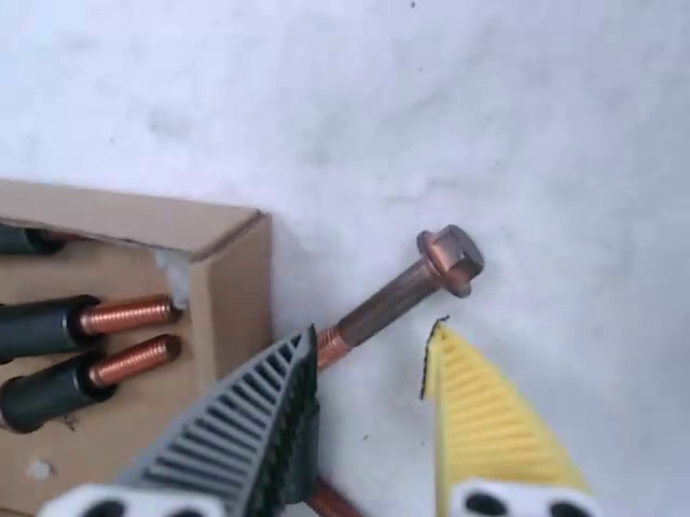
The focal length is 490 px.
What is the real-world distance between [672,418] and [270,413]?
171 mm

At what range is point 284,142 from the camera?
0.139 meters

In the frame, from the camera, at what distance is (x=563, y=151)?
0.475ft

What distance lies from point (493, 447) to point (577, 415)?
11.2 cm

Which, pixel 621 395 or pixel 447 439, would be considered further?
pixel 621 395

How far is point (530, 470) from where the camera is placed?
0.288 ft

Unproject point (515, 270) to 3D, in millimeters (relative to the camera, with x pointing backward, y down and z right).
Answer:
(-159, 4, 56)

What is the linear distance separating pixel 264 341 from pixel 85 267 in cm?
6.5

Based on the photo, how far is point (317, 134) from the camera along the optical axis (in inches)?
5.45

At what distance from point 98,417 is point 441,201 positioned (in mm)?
148

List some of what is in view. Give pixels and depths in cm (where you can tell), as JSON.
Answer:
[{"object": "cardboard box", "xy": [232, 269]}, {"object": "copper bolt", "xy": [394, 299], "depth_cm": 15.6}]

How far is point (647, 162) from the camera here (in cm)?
14.7

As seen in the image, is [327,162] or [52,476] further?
[52,476]

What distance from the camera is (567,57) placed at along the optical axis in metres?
0.135

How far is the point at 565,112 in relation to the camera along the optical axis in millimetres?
140

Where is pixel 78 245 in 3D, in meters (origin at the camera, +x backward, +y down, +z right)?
(-0.161, -0.005, -0.087)

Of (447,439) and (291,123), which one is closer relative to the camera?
(447,439)

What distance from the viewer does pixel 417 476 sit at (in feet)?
0.643
